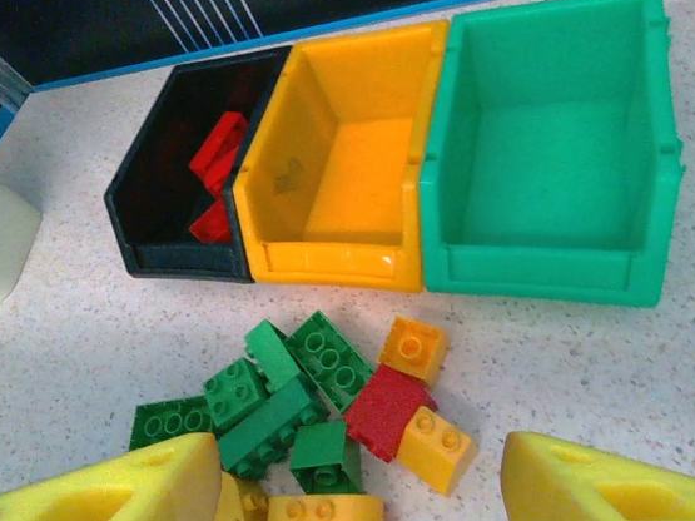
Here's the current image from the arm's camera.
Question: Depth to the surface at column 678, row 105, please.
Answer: The camera sees the surface at column 678, row 105 at a depth of 32.4 cm.

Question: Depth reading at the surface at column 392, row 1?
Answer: Along the camera's viewing axis, the surface at column 392, row 1 is 50.7 cm out.

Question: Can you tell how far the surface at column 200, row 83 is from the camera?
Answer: By my estimate, the surface at column 200, row 83 is 42.4 cm from the camera.

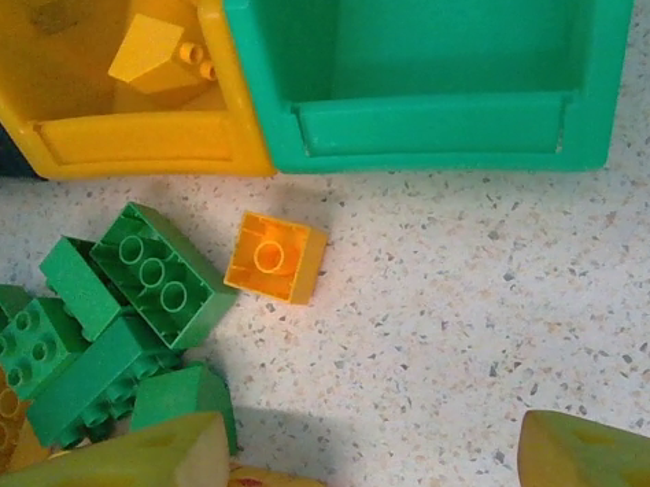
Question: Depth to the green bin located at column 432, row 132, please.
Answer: The camera sees the green bin located at column 432, row 132 at a depth of 18.4 cm.

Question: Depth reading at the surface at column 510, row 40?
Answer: Along the camera's viewing axis, the surface at column 510, row 40 is 21.5 cm out.

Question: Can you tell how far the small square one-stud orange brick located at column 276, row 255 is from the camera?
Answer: By my estimate, the small square one-stud orange brick located at column 276, row 255 is 22.1 cm from the camera.

